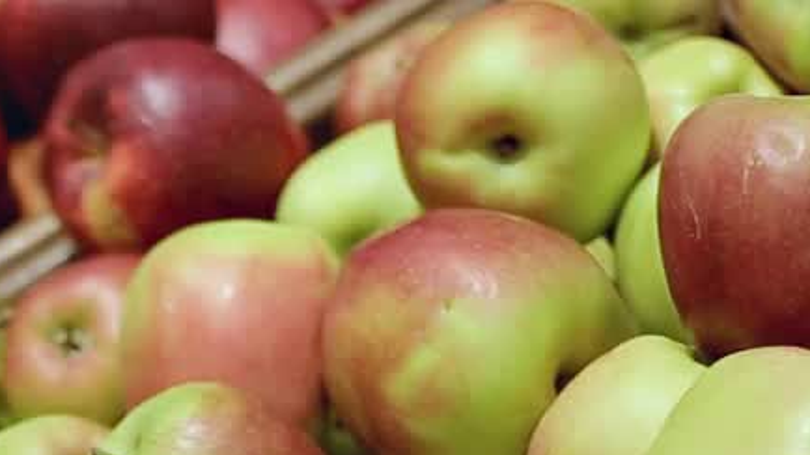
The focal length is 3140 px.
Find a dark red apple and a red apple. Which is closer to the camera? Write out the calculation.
Dark red apple: pixel (167, 144), depth ≈ 95.8 cm
Red apple: pixel (801, 222), depth ≈ 77.5 cm
Comparison: 77.5 < 95.8
Answer: red apple
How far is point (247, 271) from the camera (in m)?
0.900
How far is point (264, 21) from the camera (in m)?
1.058
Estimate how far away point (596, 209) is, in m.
0.885
